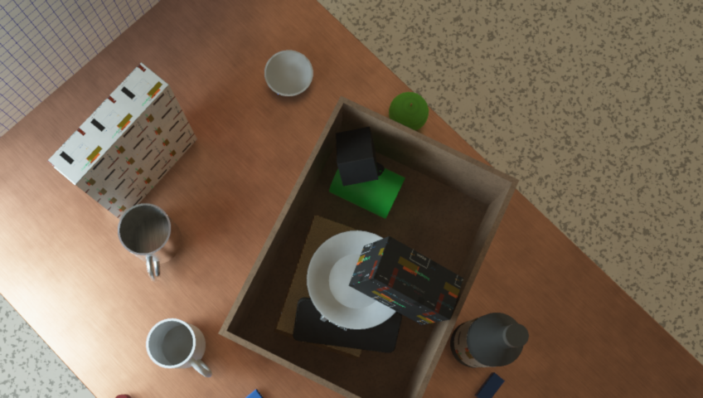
[request] I'd like the distance from the camera to the bottle located at (488, 341).
(A) 0.3 m
(B) 0.5 m
(C) 1.1 m
[reply] (C) 1.1 m
[request] how far the box located at (356, 156) from the block located at (490, 386)
(A) 2.1 m
(B) 0.7 m
(C) 1.3 m
(D) 0.4 m
[reply] (D) 0.4 m
[request] What's the spatial distance between the mug located at (370, 191) and the surface at (390, 133)? Measure in meters. Roughly is fine.
[reply] 0.1 m
[request] What distance separates the block located at (490, 386) from the camera?
(A) 9.2 m
(B) 4.8 m
(C) 2.5 m
(D) 1.3 m
[reply] (D) 1.3 m
[request] depth of the surface at (366, 211) relative to the surface at (456, 282), how much more
(A) 0.9 m
(B) 0.3 m
(C) 0.6 m
(D) 0.2 m
[reply] (D) 0.2 m
[request] How much distance separates the camera from the box located at (356, 156)?
(A) 6.1 m
(B) 1.2 m
(C) 3.5 m
(D) 2.1 m
[reply] (B) 1.2 m
